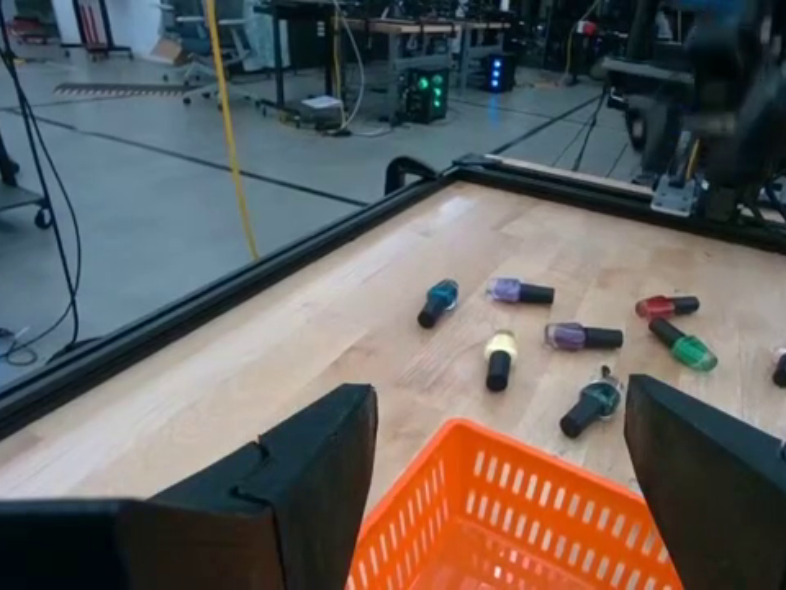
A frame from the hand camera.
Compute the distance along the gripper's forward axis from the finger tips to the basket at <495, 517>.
The remaining forward travel before the fingers are even with the basket at <495, 517> is 12.1 cm.

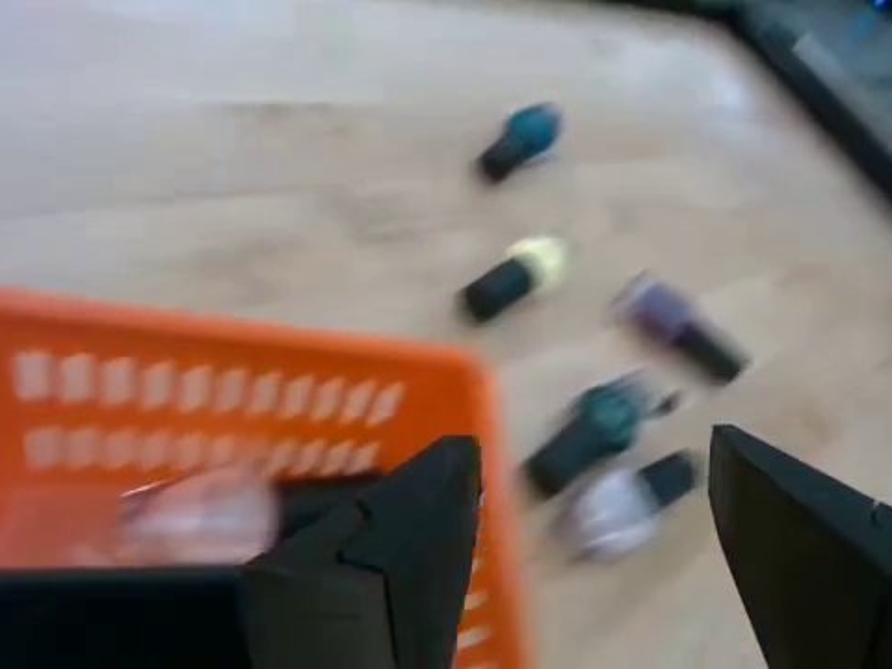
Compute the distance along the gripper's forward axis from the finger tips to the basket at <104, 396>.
The remaining forward travel before the fingers are even with the basket at <104, 396> is 2.0 cm.

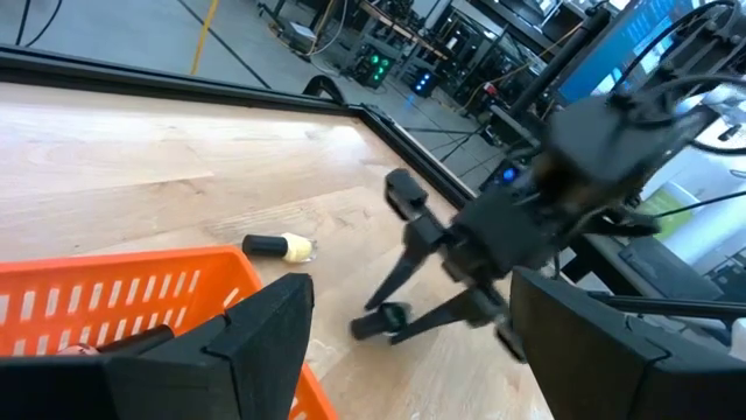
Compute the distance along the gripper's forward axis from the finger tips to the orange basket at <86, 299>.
The remaining forward travel before the fingers are even with the orange basket at <86, 299> is 3.7 cm.

